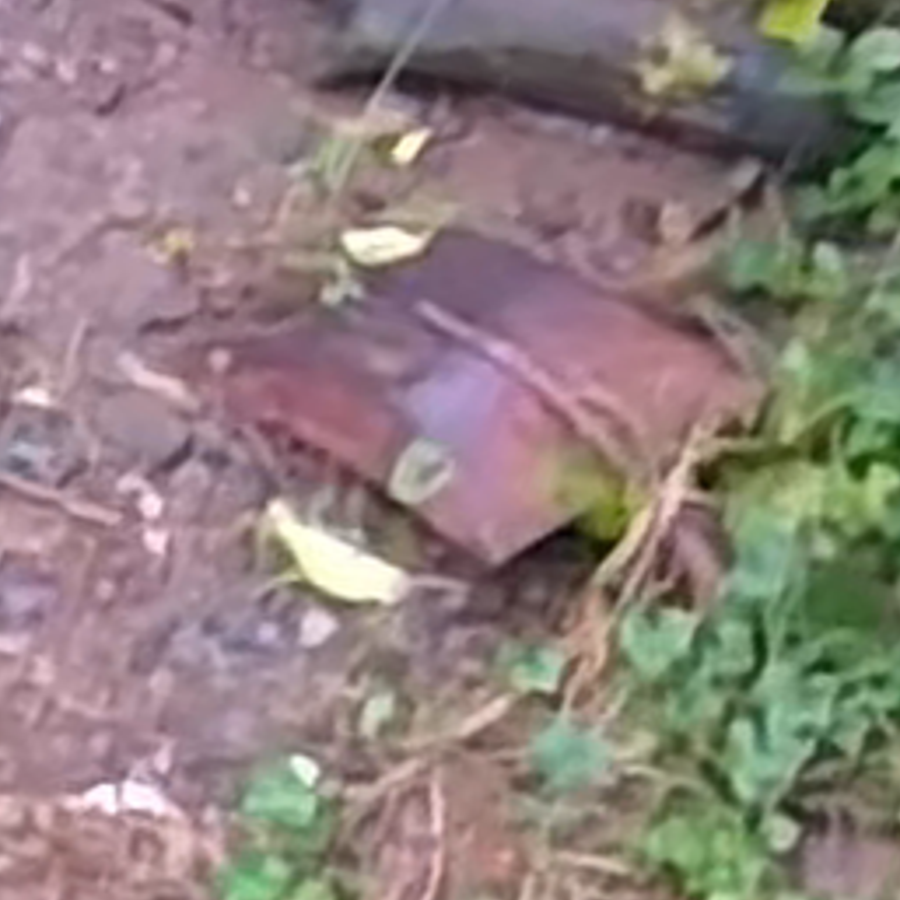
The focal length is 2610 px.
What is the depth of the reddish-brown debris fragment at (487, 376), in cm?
149.4
